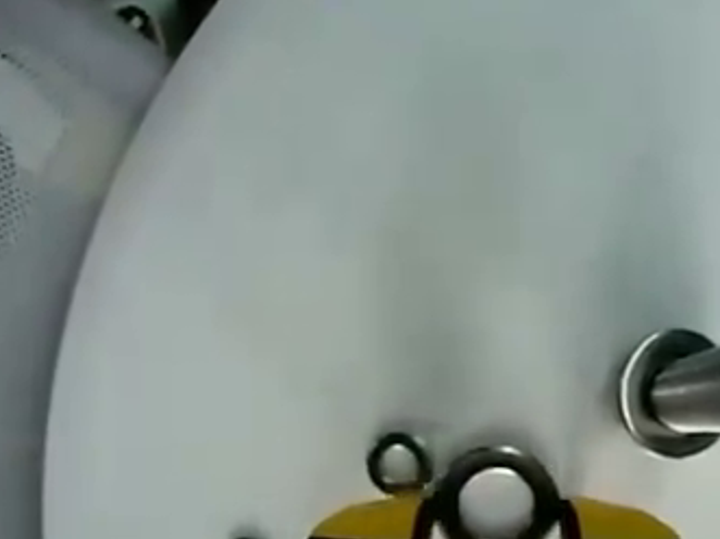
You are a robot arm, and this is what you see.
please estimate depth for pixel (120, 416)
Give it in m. The camera is 0.155 metres from pixel (120, 416).
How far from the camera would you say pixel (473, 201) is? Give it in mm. Pixel (473, 201) sits about 143 millimetres away.
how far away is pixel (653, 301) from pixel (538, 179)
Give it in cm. Close to 5.4 centimetres.
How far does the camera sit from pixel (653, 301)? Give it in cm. About 11.7 centimetres.
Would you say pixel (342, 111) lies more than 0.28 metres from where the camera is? No.
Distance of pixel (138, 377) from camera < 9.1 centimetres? No.
